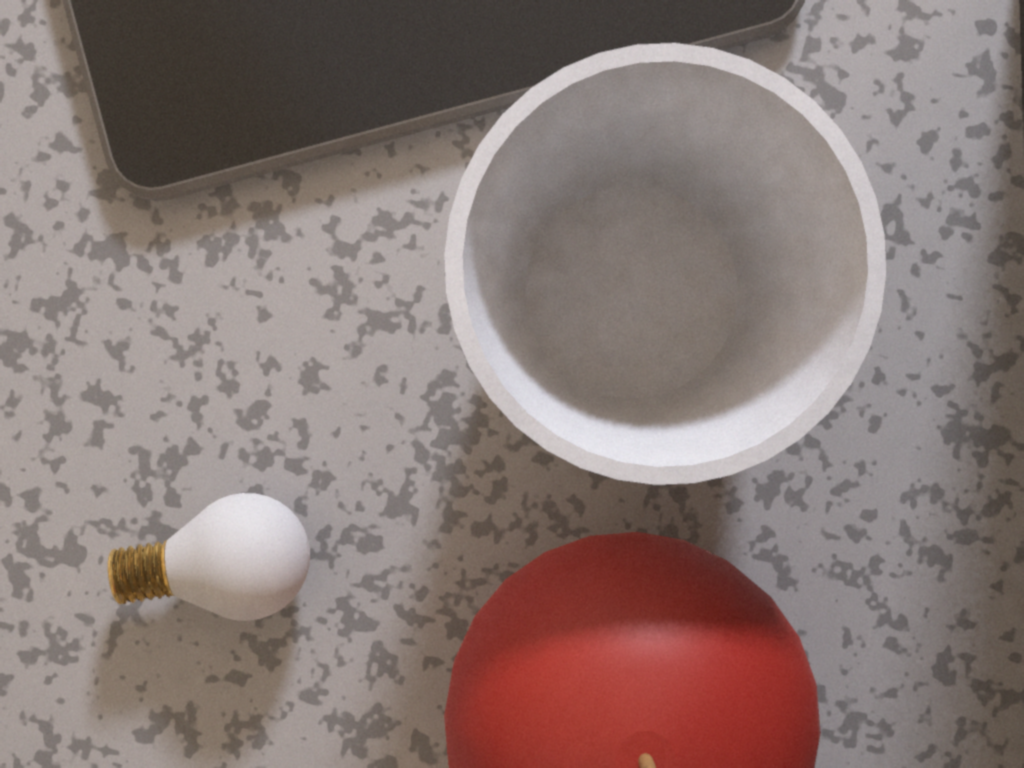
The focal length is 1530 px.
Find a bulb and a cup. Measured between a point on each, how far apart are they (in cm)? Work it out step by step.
Bulb: at (221, 560), depth ≈ 30.2 cm
Cup: at (665, 263), depth ≈ 32.4 cm
Gap in the image plane ≈ 10.9 cm
Depth gap = 32.4 - 30.2 = 2.2 cm
Straight-line distance = sqrt(gap in the image plane^2 + depth gap^2) = sqrt(10.9^2 + 2.2^2) = 11.1 cm
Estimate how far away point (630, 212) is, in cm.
32.4
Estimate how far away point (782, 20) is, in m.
0.321
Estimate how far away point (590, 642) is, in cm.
26.7
